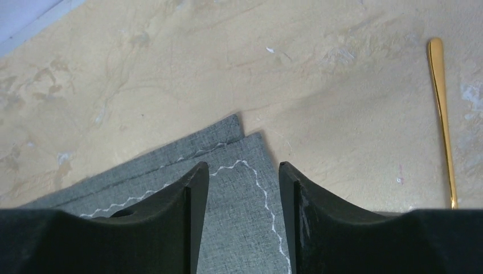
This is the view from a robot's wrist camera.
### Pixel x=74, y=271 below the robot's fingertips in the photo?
Yes.

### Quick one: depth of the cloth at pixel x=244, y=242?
Depth: 9.6 inches.

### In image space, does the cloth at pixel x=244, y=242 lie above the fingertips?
No.

